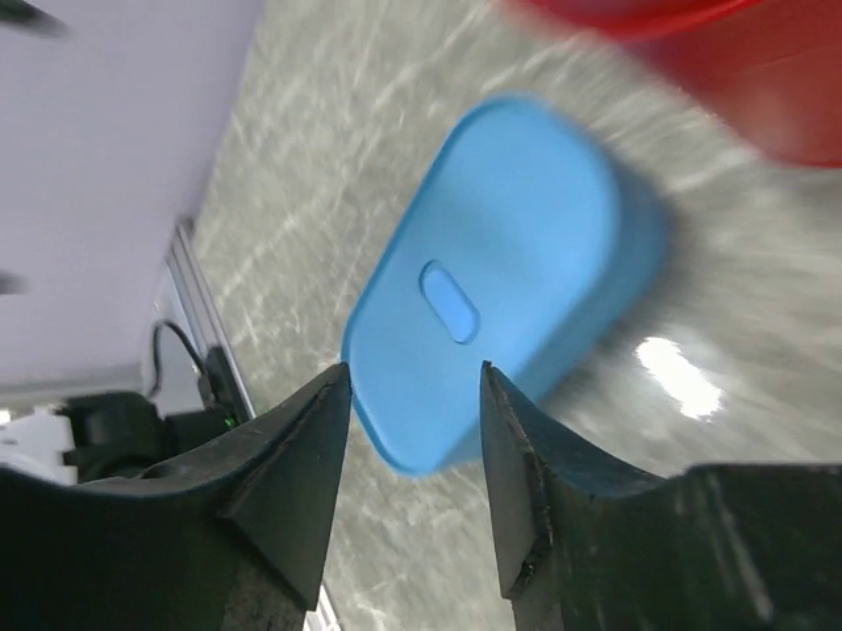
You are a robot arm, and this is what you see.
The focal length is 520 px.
**Question:** How far left or right should I steer the arm to line up with the blue lid near [504, 239]?
[1] right 3.6 centimetres
[2] left 3.6 centimetres
**Answer:** [1]

**Question:** how far in front of the tool tip is the blue lid near [504, 239], along the approach
[1] 4.1 centimetres
[2] 16.1 centimetres
[3] 8.2 centimetres
[4] 31.8 centimetres
**Answer:** [3]

